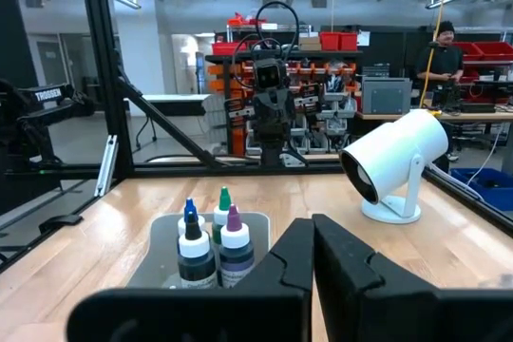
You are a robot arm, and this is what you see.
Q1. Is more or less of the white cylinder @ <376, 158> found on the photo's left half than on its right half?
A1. Less

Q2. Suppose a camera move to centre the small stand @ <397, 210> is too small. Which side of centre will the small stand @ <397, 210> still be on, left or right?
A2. Right

